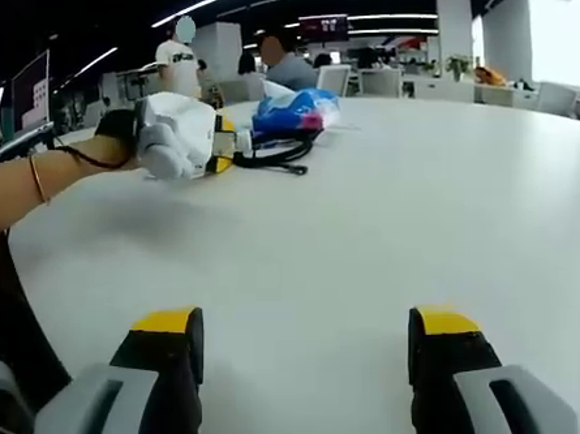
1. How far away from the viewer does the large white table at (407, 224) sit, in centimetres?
21
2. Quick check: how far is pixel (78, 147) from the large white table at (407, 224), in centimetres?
31
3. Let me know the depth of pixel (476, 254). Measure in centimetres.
17
